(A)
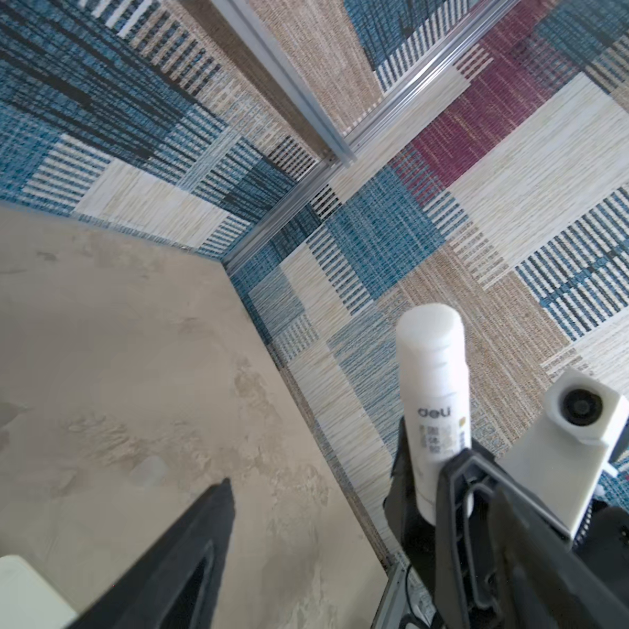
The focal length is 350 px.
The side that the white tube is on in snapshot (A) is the right.
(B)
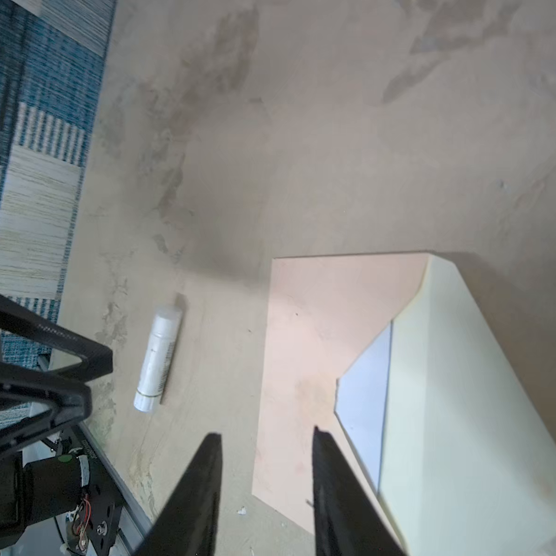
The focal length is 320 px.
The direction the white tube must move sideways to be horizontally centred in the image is right.
